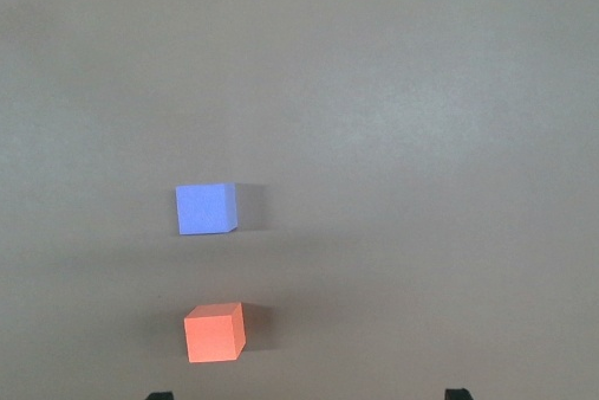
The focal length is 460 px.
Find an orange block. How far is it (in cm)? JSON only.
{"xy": [214, 331], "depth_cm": 58.6}
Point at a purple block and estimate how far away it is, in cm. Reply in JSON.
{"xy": [207, 207], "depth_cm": 56.0}
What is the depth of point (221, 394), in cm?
66.0
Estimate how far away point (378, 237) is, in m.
0.625
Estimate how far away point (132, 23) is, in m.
0.587
